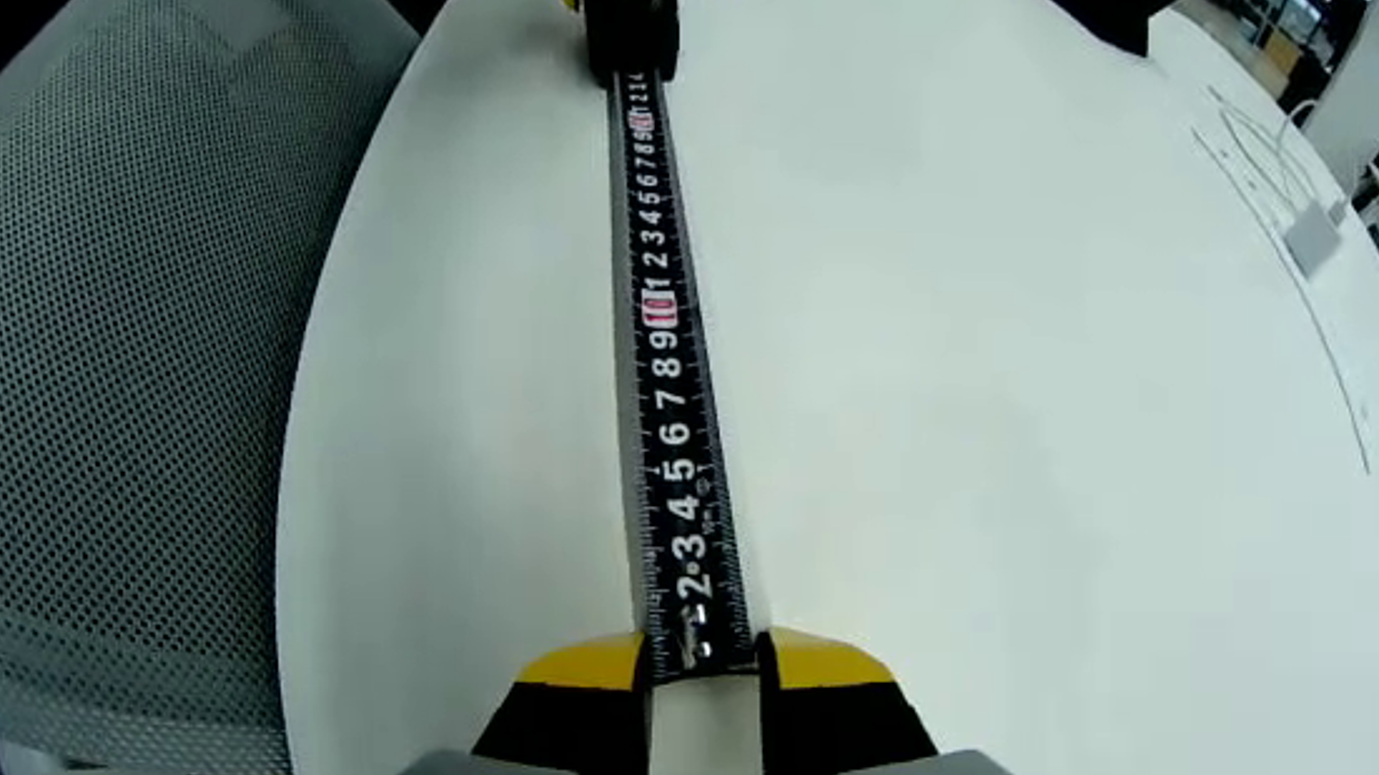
- gripper opening for the tape measure: 2.5 cm.
- depth to the tape measure: 13.1 cm.
